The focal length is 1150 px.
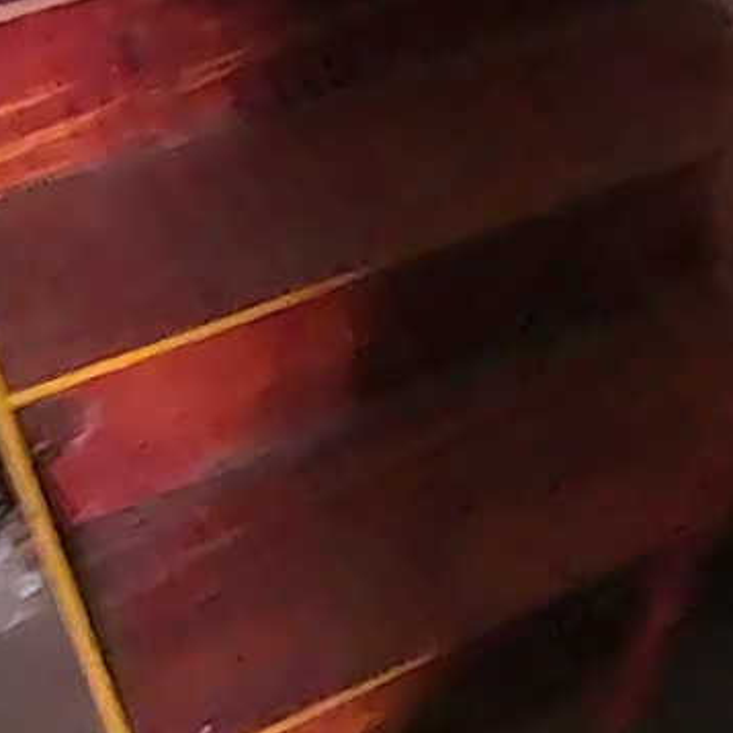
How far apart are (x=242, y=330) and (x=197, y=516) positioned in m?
0.206

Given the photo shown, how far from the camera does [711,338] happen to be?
3.764ft

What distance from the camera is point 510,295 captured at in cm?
113.1

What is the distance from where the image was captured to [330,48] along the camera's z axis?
3.865 ft

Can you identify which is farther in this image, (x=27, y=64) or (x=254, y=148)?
(x=254, y=148)

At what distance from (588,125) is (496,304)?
0.190 m

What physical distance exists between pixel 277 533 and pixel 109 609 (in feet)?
0.566

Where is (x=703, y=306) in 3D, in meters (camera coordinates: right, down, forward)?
(0.323, -0.060, 1.143)

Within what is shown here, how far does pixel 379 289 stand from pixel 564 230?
0.611ft

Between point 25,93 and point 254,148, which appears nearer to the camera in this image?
point 25,93

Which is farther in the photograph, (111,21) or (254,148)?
(254,148)

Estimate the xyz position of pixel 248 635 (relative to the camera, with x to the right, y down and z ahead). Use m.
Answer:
(-0.111, 0.249, 1.097)

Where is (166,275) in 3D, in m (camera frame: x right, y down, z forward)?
(-0.211, -0.096, 1.201)

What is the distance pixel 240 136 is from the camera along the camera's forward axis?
3.911 feet

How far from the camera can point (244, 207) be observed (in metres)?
1.248

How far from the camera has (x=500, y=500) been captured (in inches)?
45.16

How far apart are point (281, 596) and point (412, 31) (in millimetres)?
598

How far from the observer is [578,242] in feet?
3.672

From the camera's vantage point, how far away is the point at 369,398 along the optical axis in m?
1.131

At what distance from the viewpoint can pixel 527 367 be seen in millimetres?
1150

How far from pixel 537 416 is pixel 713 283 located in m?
0.211
